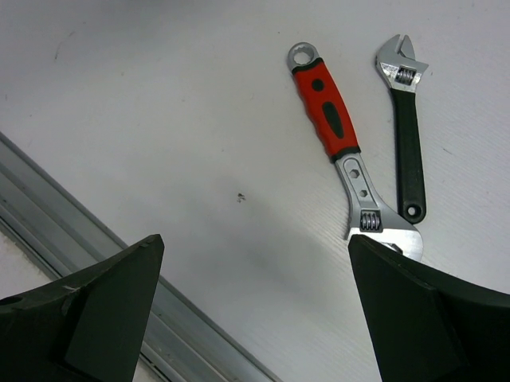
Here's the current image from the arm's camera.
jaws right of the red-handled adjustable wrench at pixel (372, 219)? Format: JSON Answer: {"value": false}
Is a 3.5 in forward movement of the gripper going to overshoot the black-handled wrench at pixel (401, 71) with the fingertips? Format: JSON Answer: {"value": false}
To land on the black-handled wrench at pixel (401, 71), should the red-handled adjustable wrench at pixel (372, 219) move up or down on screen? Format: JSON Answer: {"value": "up"}
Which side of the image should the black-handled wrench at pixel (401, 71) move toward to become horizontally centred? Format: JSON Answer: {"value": "left"}
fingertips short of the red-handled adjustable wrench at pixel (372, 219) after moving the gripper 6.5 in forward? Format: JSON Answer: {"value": false}
